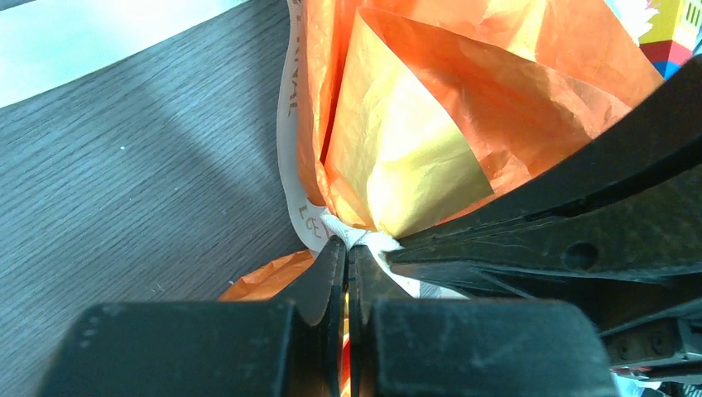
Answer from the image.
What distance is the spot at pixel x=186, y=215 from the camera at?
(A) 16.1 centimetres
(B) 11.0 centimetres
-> A
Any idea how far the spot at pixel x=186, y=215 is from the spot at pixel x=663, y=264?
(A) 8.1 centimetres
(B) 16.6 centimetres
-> B
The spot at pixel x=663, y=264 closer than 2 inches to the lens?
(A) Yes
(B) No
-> B
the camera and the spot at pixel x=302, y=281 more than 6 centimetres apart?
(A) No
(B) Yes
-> B
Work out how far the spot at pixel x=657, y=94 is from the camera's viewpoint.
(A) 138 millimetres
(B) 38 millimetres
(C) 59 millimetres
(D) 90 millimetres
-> D
